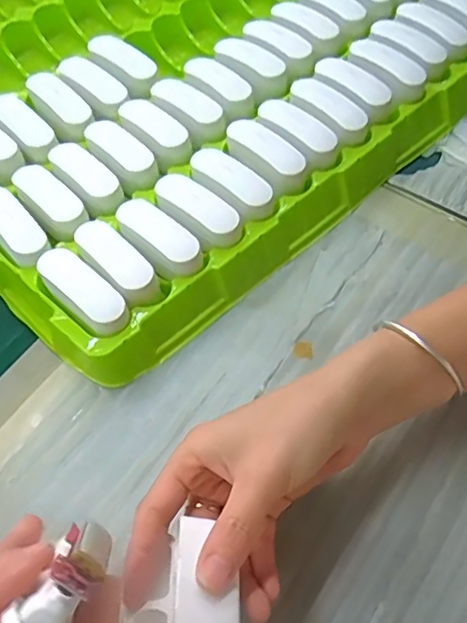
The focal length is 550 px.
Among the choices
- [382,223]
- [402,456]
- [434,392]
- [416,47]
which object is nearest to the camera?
[434,392]

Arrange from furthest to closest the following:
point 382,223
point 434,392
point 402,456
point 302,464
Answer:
point 382,223 > point 402,456 > point 434,392 > point 302,464

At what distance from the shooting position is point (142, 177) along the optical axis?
1.273ft

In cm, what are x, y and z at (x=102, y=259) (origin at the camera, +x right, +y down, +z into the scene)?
(-7.6, -2.6, 33.9)

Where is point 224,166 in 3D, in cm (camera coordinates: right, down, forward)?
(-0.4, -8.8, 37.4)

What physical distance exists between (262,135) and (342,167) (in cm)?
5.8

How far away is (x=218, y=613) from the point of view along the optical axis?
0.650ft

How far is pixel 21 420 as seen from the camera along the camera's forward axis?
32.2 centimetres

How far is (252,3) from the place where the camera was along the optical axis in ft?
1.771

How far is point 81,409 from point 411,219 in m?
0.258

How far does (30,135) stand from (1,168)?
33 mm

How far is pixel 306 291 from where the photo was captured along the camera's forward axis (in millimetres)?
365

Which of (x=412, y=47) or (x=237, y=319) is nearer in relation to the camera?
(x=237, y=319)

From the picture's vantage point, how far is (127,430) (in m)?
0.314

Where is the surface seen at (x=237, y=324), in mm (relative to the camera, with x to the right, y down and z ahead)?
(3, 12, 355)

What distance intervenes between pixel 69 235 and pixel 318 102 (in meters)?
0.192

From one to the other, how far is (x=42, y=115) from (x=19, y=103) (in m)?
0.017

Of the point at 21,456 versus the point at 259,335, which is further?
the point at 259,335

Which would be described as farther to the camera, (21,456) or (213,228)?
(213,228)

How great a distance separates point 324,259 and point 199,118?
13.3cm

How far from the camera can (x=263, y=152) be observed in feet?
1.252

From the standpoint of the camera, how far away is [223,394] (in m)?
0.325

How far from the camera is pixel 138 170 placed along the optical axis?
0.387m
